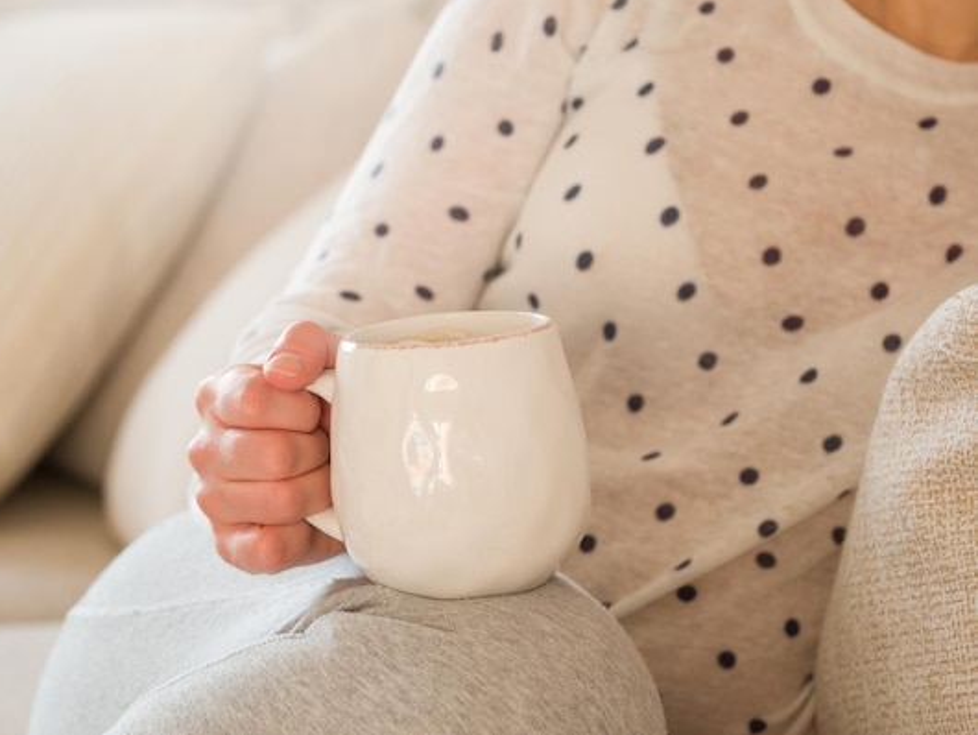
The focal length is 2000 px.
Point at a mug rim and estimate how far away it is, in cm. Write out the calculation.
Pixel: (460, 318)
Opposite edges: (342, 338), (552, 320)
Size in pixels = √((552 − 342)² + (338 − 320)²) = 211 px
True size ≈ 7.6 cm
Depth = focal length × true size / size in pixels = 2000 × 7.6 / 211 = 72.0 cm
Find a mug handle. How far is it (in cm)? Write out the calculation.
Pixel: (325, 514)
Opposite edges: (323, 372), (329, 536)
Size in pixels = √((329 − 323)² + (536 − 372)²) = 164 px
True size ≈ 6.0 cm
Depth = focal length × true size / size in pixels = 2000 × 6.0 / 164 = 73.2 cm
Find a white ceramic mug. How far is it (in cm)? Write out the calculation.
Pixel: (456, 451)
Opposite edges: (438, 314), (475, 595)
Size in pixels = √((475 − 438)² + (595 − 314)²) = 283 px
True size ≈ 9.7 cm
Depth = focal length × true size / size in pixels = 2000 × 9.7 / 283 = 68.6 cm
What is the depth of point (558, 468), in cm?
69.1
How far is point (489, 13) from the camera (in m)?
0.933
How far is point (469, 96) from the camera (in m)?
0.918
